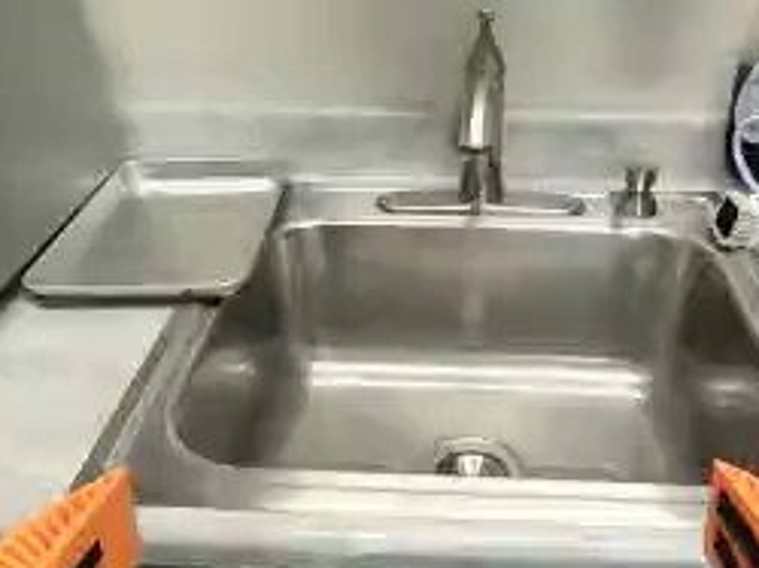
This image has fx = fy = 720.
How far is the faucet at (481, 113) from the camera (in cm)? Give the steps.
Actual size ≈ 23.0 cm
Edges: (481, 13), (481, 214)
Size in the image = 214 − 13 = 201 px
Depth = focal length × actual size / size in the image = 720 × 23.0 / 201 = 82.4 cm
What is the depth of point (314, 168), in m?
0.987
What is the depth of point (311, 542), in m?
0.524
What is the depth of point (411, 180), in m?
0.986
